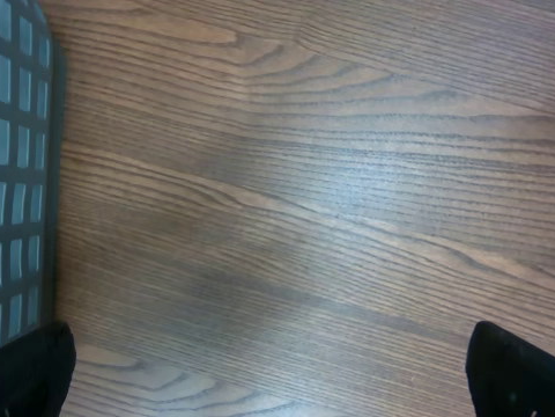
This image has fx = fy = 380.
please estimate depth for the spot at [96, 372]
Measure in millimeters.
312 mm.
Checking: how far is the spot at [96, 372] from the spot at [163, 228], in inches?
5.4 in.
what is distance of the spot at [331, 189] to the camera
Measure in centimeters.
31.2 cm.
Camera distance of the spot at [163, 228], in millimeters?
310 mm.
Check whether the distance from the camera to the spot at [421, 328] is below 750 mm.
Yes.
